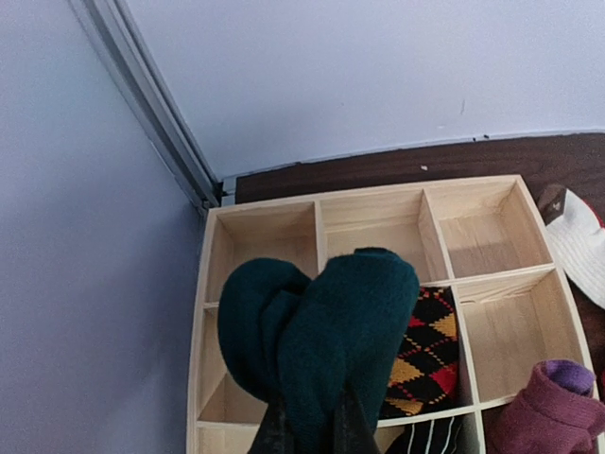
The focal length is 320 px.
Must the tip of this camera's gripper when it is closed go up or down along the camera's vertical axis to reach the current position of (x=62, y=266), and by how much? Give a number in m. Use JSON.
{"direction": "up", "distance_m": 0.035}

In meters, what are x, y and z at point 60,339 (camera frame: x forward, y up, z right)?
(0.135, -0.058, -0.142)

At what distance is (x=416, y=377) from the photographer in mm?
165

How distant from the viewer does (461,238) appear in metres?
0.259

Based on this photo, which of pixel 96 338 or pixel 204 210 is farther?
pixel 204 210

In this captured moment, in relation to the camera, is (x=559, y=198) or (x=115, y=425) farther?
(x=559, y=198)

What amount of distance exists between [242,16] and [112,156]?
0.154 metres

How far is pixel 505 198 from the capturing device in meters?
0.247

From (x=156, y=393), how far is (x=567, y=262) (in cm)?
36.0

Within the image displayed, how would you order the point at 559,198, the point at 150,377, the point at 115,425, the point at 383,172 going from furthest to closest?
the point at 383,172 > the point at 559,198 > the point at 150,377 > the point at 115,425

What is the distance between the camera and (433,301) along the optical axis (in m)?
0.178

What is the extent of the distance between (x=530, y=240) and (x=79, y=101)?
1.177 ft

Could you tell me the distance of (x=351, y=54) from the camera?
25.3cm

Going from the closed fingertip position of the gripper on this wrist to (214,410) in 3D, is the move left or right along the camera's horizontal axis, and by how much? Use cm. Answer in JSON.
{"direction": "left", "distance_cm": 7.0}

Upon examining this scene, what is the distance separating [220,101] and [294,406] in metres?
0.287

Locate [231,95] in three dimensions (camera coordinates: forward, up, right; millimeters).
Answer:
(278, 135, -77)

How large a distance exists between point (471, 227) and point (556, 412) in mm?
177

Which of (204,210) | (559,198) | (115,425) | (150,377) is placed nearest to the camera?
(115,425)

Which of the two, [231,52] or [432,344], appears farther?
[231,52]

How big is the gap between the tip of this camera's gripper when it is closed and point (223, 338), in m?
0.035

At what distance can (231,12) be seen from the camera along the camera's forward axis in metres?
0.209

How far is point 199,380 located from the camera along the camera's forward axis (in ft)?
0.614

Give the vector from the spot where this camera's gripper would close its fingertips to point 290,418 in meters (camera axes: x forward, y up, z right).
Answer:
(-0.024, 0.007, -0.006)

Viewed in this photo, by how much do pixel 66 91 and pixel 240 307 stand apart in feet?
0.644

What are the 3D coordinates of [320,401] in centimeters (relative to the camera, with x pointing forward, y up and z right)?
(7.2, -4.1, 0.2)

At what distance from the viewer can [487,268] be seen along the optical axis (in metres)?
0.241

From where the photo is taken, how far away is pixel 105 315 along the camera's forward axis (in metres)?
0.182
